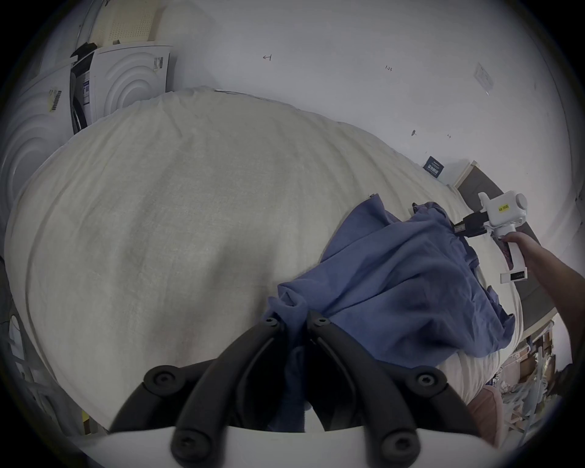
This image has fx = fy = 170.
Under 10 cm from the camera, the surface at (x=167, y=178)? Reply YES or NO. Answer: NO
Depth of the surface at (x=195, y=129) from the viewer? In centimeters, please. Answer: about 27.1 cm
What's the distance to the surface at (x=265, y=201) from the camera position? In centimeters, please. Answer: about 19.7 cm
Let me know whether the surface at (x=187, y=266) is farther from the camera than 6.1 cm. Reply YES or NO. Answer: YES
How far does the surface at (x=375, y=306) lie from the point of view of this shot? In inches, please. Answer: about 5.2 in
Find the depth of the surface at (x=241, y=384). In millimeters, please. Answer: about 44 mm
